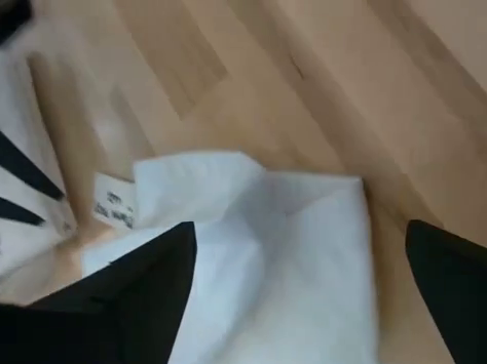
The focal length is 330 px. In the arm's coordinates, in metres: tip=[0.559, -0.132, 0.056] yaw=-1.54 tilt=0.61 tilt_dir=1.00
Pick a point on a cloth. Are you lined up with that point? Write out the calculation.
Cloth: at (270, 255)
Spot straight below the gripper: (354, 221)
Gap right in the image ≈ -0.042 m
Gap up in the image ≈ -0.020 m
Image right, in the arm's axes = (cos(yaw), sin(yaw)) = (cos(-1.54), sin(-1.54)) = (0.031, -1.000)
Image up, in the arm's axes = (-sin(yaw), cos(yaw)) = (1.000, 0.031)
Move = gap right × image right + gap up × image up = -0.042 × (0.031, -1.000) + (-0.020) × (1.000, 0.031) = (-0.021, 0.041) m
Goal = tip + move = (0.559, -0.132) + (-0.021, 0.041) = (0.538, -0.091) m
Length of the move = √((-0.021)² + 0.041²) = 0.046 m
Lined up (within 0.02 m)? 0.046 ≥ 0.02, so no
